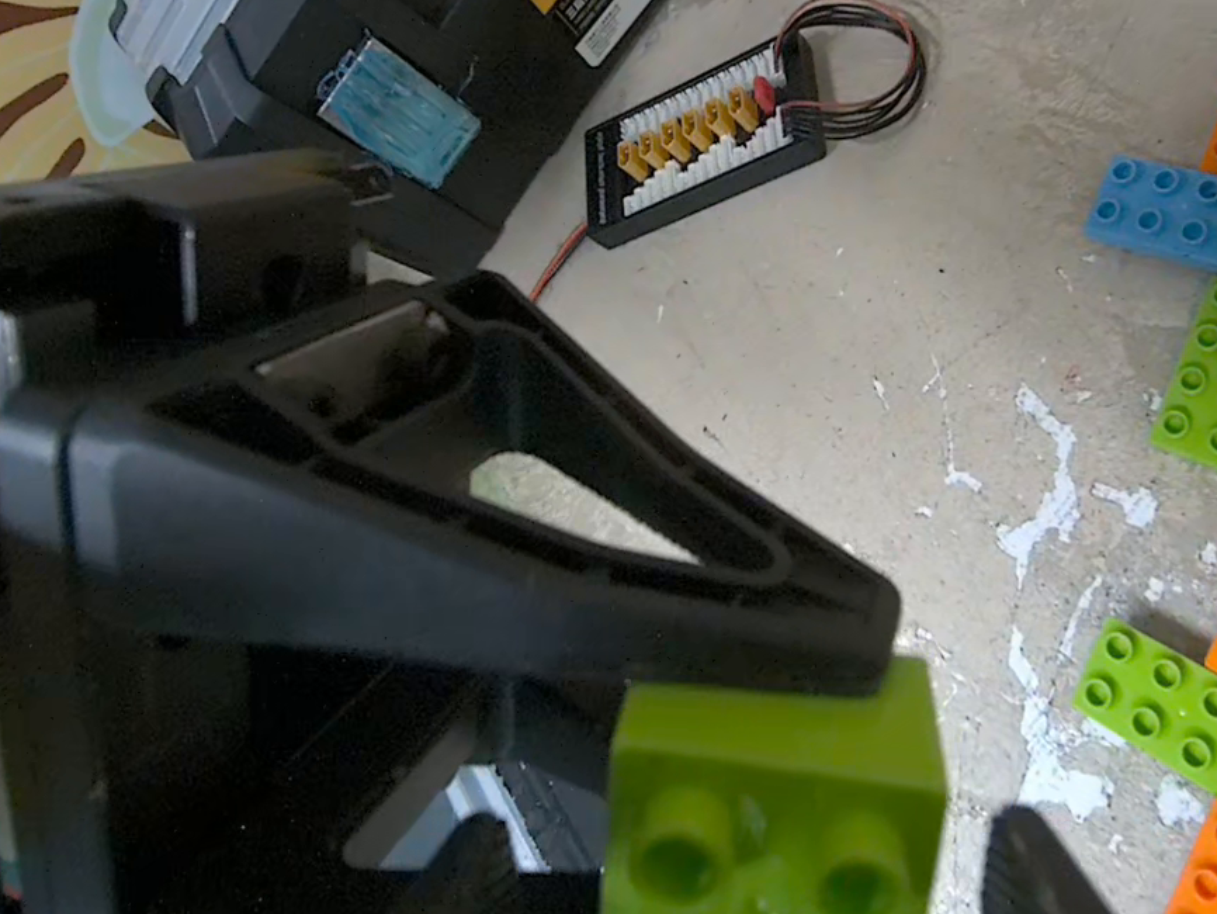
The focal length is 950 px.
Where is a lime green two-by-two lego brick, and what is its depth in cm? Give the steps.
Location: (768, 872)
Endpoints: (606, 851), (935, 873)
Size in pixels = √((935 - 606)² + (873 - 851)²) = 330 px
Physical size ≈ 3.1 cm
Depth = focal length · physical size / size in pixels = 950 · 3.1 / 330 = 8.9 cm
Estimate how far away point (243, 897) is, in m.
0.109
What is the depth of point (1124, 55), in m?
0.409
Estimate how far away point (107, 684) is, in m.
0.100
